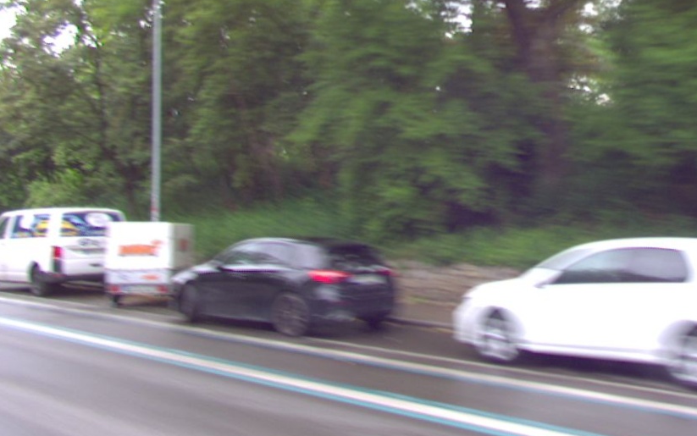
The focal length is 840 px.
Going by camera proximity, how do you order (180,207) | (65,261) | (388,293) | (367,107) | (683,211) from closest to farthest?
(388,293) → (683,211) → (367,107) → (65,261) → (180,207)

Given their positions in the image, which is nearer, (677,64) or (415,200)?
(677,64)

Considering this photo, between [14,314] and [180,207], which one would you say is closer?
[14,314]

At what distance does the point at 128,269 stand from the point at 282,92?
27.5ft

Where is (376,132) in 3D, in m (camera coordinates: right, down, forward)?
(0.61, -1.68, 17.31)

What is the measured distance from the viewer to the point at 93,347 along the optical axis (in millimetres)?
12244

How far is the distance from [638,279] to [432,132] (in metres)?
8.12

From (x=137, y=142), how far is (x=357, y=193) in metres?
10.9

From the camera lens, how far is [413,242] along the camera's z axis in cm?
1775

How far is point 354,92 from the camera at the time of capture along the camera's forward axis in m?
18.0

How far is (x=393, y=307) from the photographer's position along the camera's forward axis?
13.0 metres

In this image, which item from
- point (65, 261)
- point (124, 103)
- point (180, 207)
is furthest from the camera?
point (124, 103)

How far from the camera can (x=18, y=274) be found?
21.5 m

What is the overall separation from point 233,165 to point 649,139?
16542 mm

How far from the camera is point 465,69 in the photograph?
17.0 meters

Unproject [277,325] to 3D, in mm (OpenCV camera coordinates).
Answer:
(-971, 1518, 12725)

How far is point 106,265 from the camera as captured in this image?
17.5 meters

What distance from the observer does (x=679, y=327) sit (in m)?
7.89

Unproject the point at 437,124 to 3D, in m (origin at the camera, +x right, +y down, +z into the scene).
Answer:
(1.74, -1.77, 16.39)

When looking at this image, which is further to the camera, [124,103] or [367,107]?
[124,103]

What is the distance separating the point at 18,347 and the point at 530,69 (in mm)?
11199

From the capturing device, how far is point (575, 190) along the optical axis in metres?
17.7

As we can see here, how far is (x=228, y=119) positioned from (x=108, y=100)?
6.52m
